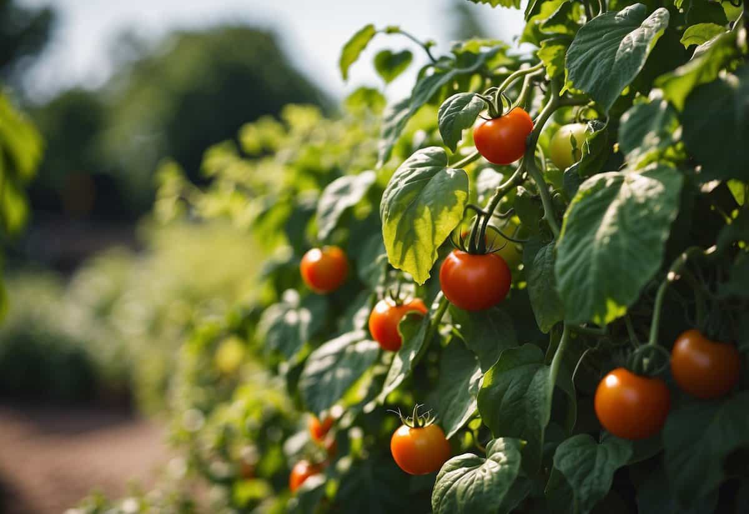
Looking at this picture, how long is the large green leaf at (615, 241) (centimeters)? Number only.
10.5
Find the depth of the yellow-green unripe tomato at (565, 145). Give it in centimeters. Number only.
69.4
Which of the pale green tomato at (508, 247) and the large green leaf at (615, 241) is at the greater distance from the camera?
pale green tomato
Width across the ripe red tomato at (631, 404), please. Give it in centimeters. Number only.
4.6
